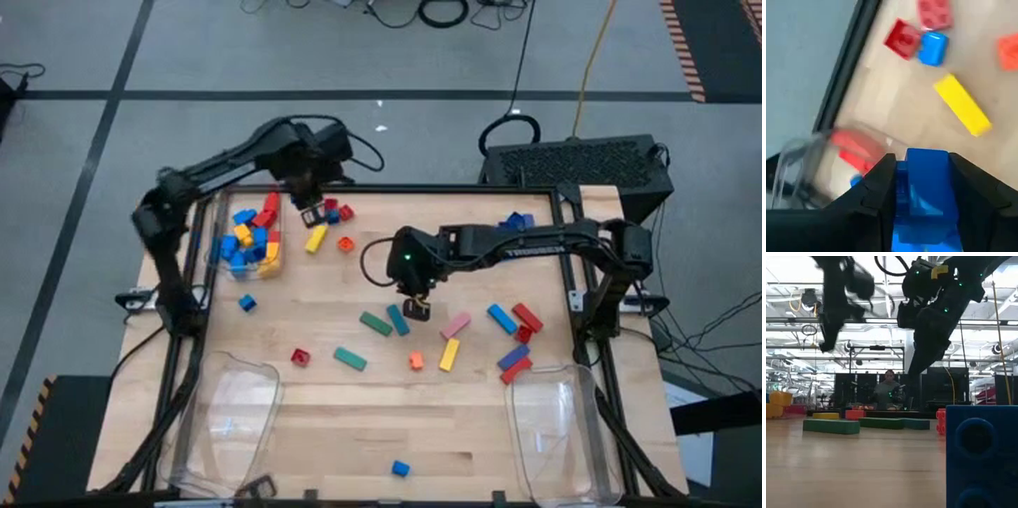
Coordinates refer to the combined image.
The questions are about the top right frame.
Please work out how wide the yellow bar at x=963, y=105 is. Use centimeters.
2.5 cm.
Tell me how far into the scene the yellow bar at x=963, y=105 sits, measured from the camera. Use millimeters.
251 mm.
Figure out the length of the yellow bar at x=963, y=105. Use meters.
0.077 m.
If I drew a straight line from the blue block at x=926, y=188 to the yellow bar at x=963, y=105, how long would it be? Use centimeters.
18.1 cm.
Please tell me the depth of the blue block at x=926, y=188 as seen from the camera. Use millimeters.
87 mm.
